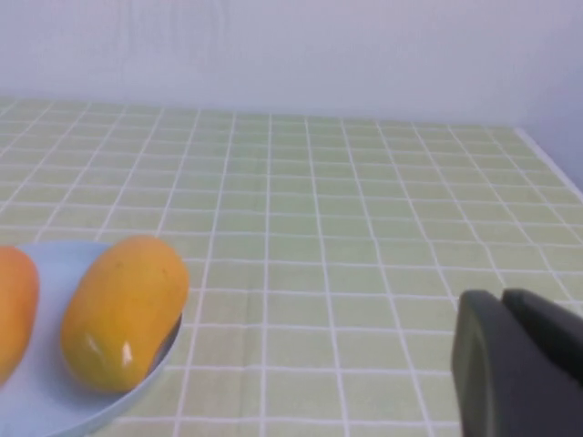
- Would shoving the mango leftward bring it closer to the middle of the picture?
= no
- If this photo were mirrored left to right, would the mango end up on the left half?
= no
- After a left-right mirror of this image, would the part of the blue plate near (56, 396) sit in the left or right half?
= right
